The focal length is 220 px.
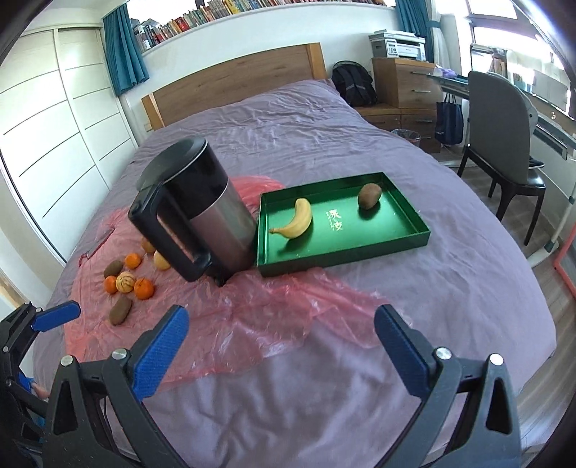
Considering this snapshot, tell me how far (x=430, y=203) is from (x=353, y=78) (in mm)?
1523

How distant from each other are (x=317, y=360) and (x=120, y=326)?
0.407 m

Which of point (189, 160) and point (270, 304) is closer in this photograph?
point (189, 160)

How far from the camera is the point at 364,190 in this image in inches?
16.63

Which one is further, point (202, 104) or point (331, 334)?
point (202, 104)

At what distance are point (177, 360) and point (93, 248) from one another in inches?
26.69

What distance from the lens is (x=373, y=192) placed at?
415 mm

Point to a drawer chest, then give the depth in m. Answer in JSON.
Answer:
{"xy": [400, 83], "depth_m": 1.148}

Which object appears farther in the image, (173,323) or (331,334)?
(331,334)

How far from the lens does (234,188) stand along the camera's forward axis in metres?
0.353

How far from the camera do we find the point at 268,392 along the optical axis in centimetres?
22.9

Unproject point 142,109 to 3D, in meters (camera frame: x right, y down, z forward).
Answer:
(-1.277, -1.213, 1.466)

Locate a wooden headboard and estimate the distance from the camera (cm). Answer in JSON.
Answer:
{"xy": [234, 83], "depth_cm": 140.4}

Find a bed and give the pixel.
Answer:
(324, 119)

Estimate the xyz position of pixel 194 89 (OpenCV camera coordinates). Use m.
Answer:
(-0.716, -1.242, 1.395)

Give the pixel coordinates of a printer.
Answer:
(400,45)

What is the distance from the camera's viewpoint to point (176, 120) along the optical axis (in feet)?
5.088

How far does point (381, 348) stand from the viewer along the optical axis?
0.232m

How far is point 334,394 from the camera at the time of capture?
0.209 metres

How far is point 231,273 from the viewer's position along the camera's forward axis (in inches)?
15.36

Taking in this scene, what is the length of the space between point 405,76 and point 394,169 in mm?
1345

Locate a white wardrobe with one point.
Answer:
(54, 119)
